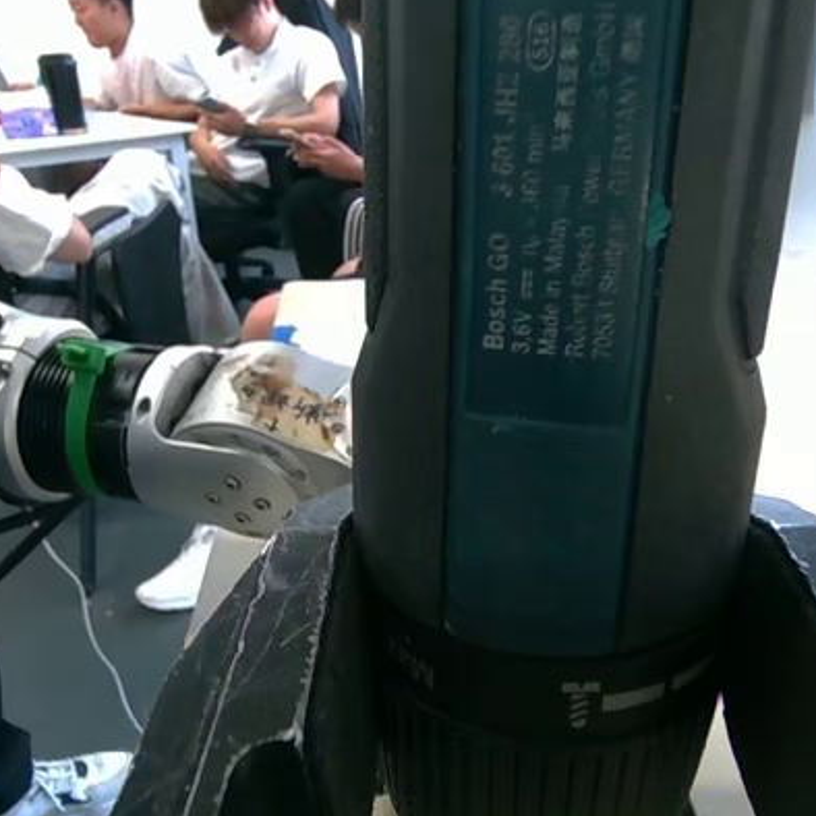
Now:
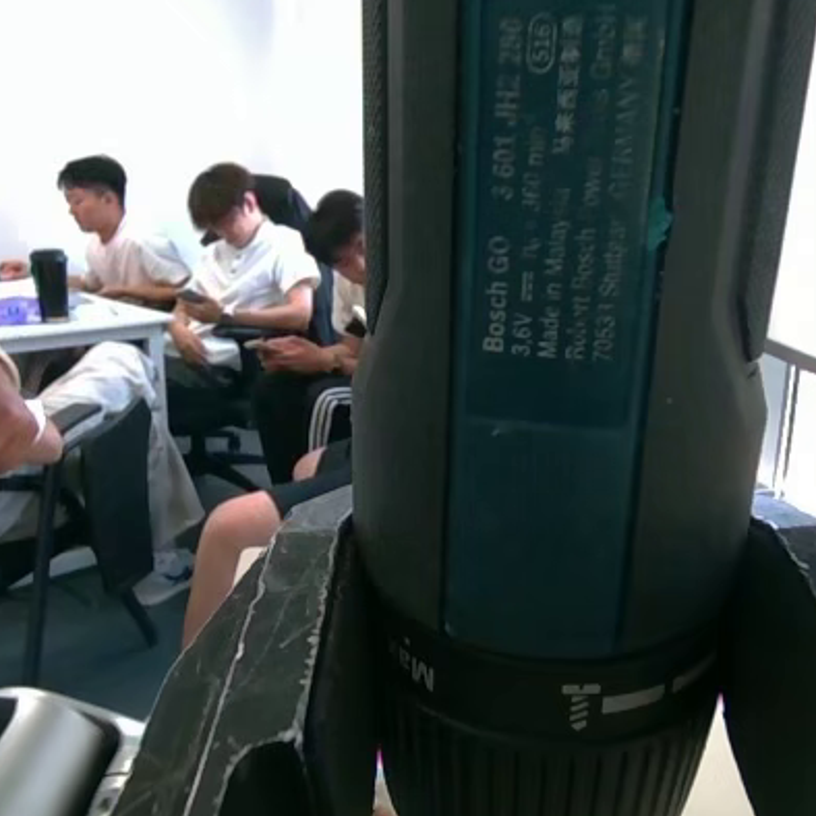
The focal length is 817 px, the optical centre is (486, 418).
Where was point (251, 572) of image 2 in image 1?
on the gripper
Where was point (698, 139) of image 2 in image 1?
on the gripper
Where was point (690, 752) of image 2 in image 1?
on the gripper
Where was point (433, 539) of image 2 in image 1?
on the gripper
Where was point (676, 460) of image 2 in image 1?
on the gripper
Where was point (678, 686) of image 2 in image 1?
on the gripper
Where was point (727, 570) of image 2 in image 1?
on the gripper
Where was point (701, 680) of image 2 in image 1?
on the gripper
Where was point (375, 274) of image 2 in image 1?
on the gripper
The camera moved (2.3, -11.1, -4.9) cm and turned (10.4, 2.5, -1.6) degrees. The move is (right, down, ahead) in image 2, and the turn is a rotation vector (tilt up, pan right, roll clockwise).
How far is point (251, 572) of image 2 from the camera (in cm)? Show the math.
Same point in image 1: it moves with the camera, so can't triangulate
Depth ~ 7.3 cm
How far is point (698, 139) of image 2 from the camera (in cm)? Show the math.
Same point in image 1: it moves with the camera, so can't triangulate
Depth ~ 5.8 cm
